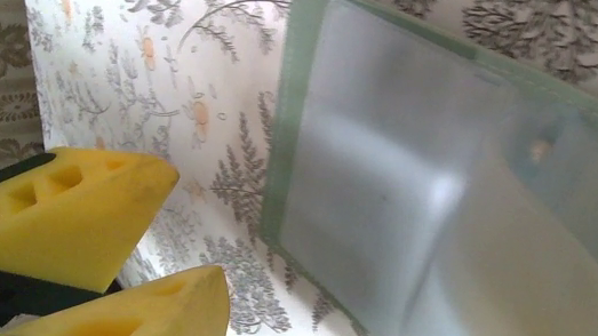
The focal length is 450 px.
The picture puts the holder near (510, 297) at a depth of 83 millimetres.
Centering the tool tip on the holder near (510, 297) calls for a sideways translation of 28 millimetres right.
